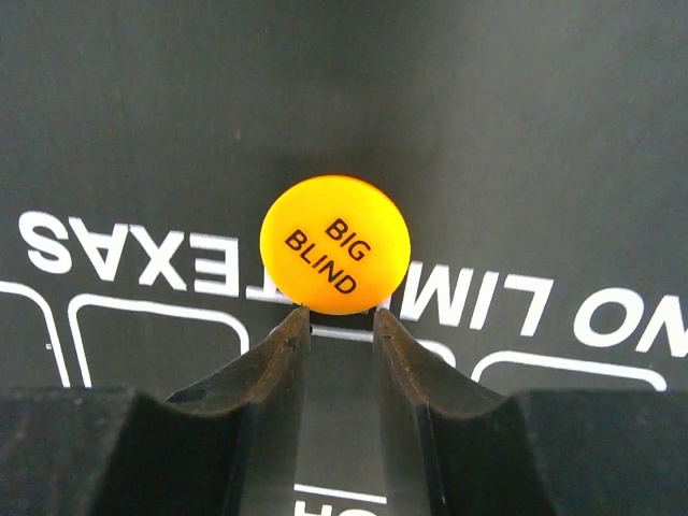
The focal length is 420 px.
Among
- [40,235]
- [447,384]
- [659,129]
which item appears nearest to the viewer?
[447,384]

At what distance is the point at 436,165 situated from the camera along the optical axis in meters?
0.126

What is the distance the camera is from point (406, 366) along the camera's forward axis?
92mm

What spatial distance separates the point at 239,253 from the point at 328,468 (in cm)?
11.0

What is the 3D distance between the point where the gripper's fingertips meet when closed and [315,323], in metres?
0.011

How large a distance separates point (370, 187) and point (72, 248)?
0.361ft

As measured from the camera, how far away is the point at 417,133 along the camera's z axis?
4.82 inches

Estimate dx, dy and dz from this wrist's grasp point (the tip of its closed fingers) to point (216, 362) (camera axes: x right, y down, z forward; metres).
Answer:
(-0.049, 0.020, 0.018)

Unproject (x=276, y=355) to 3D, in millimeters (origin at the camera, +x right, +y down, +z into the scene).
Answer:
(-16, 22, 99)

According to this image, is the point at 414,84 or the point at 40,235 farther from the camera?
the point at 40,235

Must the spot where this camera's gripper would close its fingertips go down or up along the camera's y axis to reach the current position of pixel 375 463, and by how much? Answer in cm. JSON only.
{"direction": "down", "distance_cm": 7.0}

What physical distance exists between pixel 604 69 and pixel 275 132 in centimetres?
9.2

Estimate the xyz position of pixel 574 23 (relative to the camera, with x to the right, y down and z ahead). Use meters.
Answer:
(0.059, -0.061, 0.107)

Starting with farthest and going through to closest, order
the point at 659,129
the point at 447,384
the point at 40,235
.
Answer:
the point at 40,235, the point at 659,129, the point at 447,384

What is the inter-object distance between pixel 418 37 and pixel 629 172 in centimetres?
7.3

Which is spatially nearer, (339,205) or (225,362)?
(339,205)

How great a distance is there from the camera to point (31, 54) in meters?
0.122

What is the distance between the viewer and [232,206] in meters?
0.137

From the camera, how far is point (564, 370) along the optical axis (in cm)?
15.5

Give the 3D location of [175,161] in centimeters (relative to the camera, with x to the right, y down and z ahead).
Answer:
(-5.3, -3.2, 13.2)

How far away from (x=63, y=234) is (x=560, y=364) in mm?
185

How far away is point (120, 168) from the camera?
135 millimetres

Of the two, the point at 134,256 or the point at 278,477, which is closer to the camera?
the point at 278,477

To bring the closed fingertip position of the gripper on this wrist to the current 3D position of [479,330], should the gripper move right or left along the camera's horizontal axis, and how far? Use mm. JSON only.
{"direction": "right", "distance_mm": 50}

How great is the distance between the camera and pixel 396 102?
11.9cm

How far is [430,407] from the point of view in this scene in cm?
6.3

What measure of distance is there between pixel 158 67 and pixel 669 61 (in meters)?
0.139
